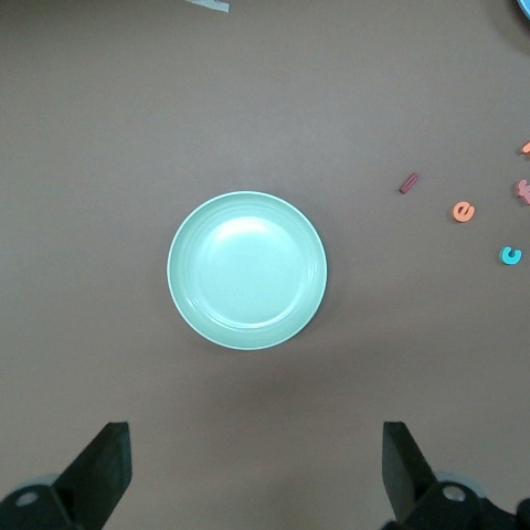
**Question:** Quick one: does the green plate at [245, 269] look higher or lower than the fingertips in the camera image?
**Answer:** The green plate at [245, 269] is higher in the camera image.

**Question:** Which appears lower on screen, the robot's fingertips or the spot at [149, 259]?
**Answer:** The robot's fingertips are lower in the shot.

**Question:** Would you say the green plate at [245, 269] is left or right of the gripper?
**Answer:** I'm going with left.

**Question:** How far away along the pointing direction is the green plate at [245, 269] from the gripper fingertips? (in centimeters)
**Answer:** 38.7 cm from the fingertips.

